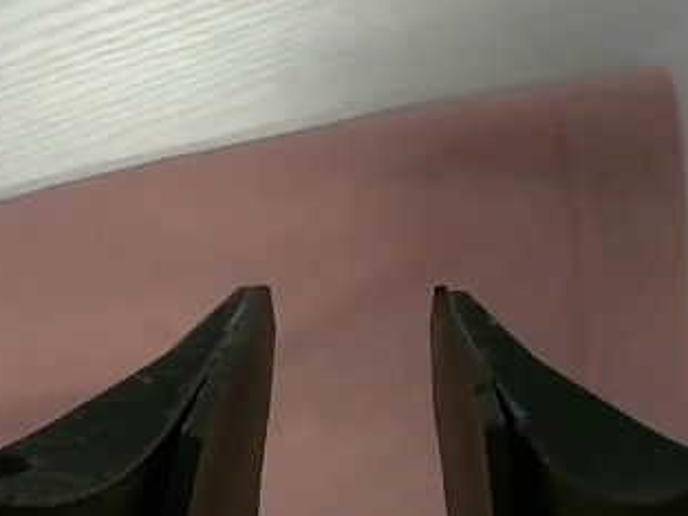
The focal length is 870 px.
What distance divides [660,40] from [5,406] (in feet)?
0.628

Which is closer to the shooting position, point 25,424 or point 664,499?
point 664,499

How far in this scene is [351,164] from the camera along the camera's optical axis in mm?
211

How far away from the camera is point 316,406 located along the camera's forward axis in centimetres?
23.1

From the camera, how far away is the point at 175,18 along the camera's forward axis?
20.4cm

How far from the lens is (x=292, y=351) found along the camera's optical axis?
8.92 inches

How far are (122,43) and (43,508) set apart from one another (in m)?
0.174

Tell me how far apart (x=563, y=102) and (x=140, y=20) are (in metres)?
0.103

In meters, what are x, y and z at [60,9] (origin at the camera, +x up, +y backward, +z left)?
(0.060, -0.204, 0.068)

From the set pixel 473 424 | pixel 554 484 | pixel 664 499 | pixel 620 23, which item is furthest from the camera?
pixel 620 23

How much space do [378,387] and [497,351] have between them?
12.1 centimetres

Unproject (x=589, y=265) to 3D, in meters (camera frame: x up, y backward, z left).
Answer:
(-0.002, -0.214, -0.060)

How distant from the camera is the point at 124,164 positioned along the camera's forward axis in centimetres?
21.5

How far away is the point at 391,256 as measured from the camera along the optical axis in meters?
0.217

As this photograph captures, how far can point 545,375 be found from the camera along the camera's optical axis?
0.102 m

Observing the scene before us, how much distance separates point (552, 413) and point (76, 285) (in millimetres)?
162

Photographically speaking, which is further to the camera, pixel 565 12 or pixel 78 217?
pixel 78 217

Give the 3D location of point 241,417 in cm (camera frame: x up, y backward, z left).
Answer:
(-2.1, -11.8, 1.4)

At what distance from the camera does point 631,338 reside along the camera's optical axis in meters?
0.220

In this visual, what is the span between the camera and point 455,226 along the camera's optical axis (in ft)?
0.701

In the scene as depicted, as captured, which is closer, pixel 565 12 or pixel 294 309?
pixel 565 12

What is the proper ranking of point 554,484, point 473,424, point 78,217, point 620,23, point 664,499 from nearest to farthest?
point 664,499, point 554,484, point 473,424, point 620,23, point 78,217

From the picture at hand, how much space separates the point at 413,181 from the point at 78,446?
14.1 centimetres
